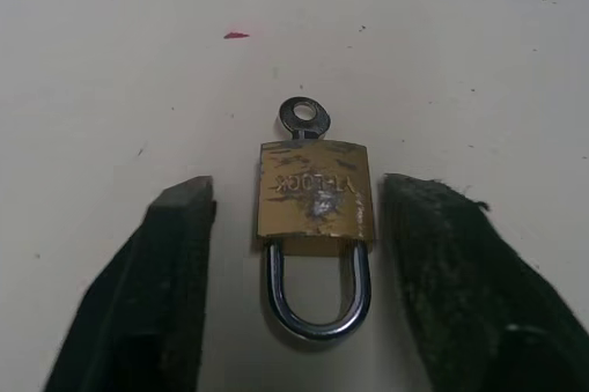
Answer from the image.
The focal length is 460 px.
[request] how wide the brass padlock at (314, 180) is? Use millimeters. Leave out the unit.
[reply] 23
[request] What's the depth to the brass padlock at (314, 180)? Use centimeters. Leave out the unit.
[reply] 9.6
